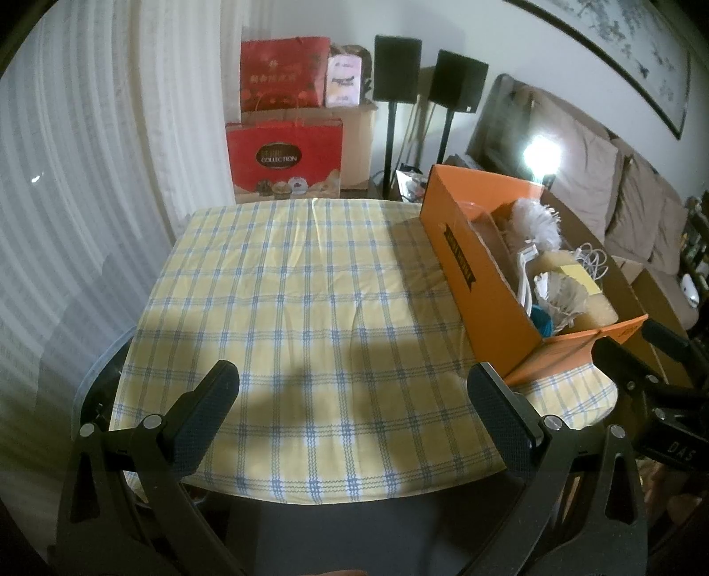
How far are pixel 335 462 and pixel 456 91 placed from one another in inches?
39.79

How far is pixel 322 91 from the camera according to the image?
58.3 centimetres

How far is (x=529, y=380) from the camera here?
224 millimetres

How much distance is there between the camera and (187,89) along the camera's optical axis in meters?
0.307

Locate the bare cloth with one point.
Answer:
(288, 288)

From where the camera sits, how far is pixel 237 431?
0.618 ft

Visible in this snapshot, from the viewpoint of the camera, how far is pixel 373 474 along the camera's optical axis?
173mm

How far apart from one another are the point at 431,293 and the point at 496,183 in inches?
9.06

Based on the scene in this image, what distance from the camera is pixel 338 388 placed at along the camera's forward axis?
0.225 metres

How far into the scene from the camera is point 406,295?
0.305m

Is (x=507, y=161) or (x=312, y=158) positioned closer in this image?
(x=312, y=158)

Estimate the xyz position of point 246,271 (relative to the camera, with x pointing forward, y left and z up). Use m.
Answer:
(0.314, 0.129, 0.017)

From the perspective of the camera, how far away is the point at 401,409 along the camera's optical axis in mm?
215

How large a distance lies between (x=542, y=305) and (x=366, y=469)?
21.8cm

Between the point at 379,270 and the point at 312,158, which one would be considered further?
the point at 312,158

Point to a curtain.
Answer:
(67, 200)

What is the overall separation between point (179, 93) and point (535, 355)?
1.832ft

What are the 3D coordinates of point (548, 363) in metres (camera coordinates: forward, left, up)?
(0.195, -0.179, -0.072)
